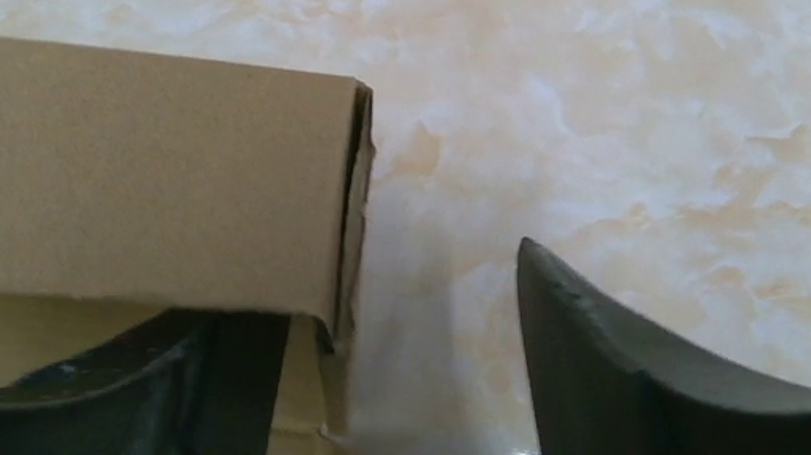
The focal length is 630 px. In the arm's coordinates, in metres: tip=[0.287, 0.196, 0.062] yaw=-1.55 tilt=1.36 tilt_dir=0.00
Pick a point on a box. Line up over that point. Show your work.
Box: pixel (104, 195)
Spot straight below the gripper: (393, 310)
Offset right in the picture ≈ -0.051 m
Offset up in the picture ≈ -0.009 m, after correcting for the viewing angle (in raw pixels, the point is above the landing spot)
Picture right, in the arm's axes = (cos(yaw), sin(yaw)) = (cos(-1.55), sin(-1.55)) = (0.021, -1.000)
Picture up, in the arm's axes = (-sin(yaw), cos(yaw)) = (1.000, 0.021)
Move = offset right × picture right + offset up × picture up = -0.051 × (0.021, -1.000) + (-0.009) × (1.000, 0.021) = (-0.010, 0.051) m
New position = tip + move = (0.287, 0.196) + (-0.010, 0.051) = (0.277, 0.247) m
Length of the move = √((-0.010)² + 0.051²) = 0.052 m
Lined up to begin with (within 0.02 m)? 0.052 ≥ 0.02, so no
